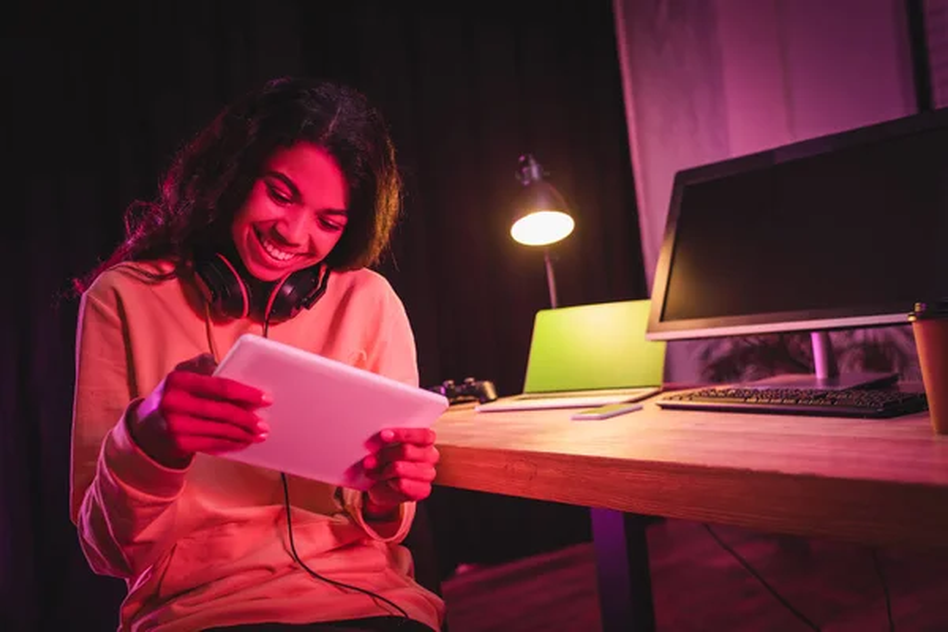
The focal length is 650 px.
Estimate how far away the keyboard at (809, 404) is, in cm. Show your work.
Edges: (658, 401), (927, 404)
True size ≈ 36.6 cm
Size in the image = sqrt((927 - 658)^2 + (404 - 401)^2) = 269 px
Depth = focal length * true size / size in the image = 650 * 36.6 / 269 = 88.4 cm
